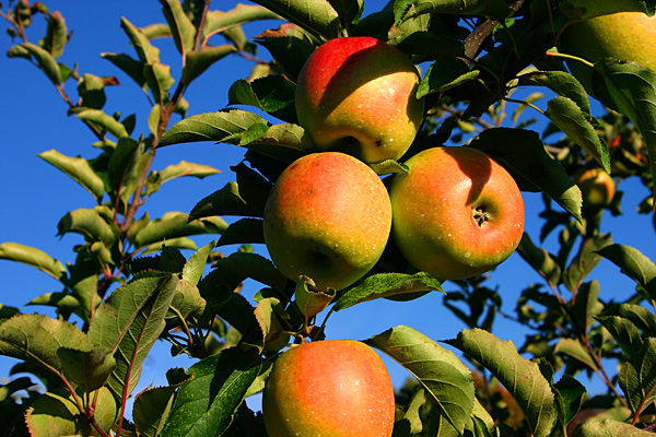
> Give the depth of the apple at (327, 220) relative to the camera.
47.7 cm.
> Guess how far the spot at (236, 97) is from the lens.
55.7 cm.
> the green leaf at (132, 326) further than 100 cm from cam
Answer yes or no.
No.
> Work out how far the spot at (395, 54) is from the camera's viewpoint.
51.8 cm.
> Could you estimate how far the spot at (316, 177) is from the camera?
48.7 cm.
